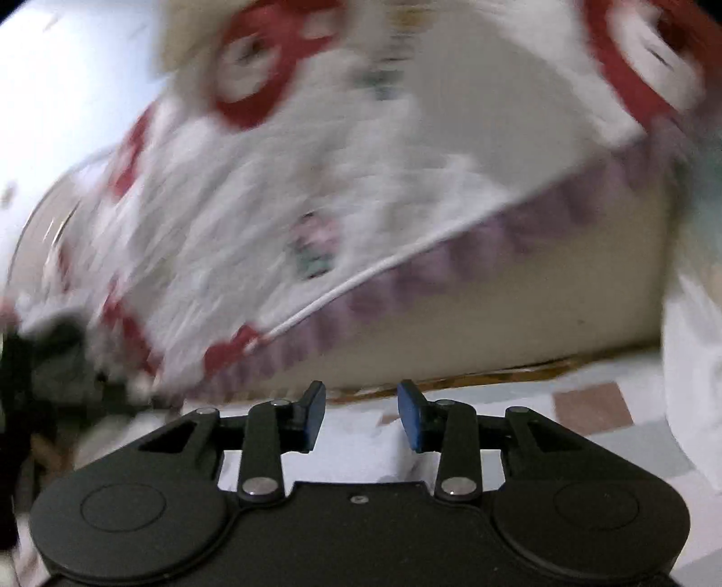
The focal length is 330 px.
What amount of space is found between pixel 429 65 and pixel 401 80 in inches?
1.19

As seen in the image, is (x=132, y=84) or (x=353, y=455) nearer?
(x=353, y=455)

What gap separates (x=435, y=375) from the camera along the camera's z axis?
14.53 inches

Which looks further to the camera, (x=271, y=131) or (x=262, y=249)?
(x=262, y=249)

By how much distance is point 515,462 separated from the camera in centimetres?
6.4

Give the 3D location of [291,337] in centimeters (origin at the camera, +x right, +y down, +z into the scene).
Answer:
(-8.3, 3.2, 42.2)

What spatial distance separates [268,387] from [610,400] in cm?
45.1

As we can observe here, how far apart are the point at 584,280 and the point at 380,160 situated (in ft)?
0.728

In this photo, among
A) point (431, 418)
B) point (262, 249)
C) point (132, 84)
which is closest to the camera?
point (431, 418)

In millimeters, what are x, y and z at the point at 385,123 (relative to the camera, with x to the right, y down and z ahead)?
(27, -177, 278)

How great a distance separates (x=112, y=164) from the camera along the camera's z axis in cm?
50.8

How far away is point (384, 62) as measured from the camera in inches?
9.97

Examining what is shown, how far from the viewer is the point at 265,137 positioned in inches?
13.11

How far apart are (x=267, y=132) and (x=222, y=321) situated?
27.4 centimetres

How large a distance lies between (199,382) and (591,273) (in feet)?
2.014

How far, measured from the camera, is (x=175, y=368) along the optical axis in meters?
0.578

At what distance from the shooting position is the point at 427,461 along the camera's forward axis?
0.288m

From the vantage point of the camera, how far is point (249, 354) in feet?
1.545

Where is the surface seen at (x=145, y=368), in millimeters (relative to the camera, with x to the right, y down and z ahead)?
(-474, 125, 642)

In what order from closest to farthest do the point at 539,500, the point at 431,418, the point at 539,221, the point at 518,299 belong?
the point at 539,500, the point at 431,418, the point at 539,221, the point at 518,299

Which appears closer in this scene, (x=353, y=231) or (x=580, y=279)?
(x=580, y=279)

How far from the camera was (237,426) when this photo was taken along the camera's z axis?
0.280 feet
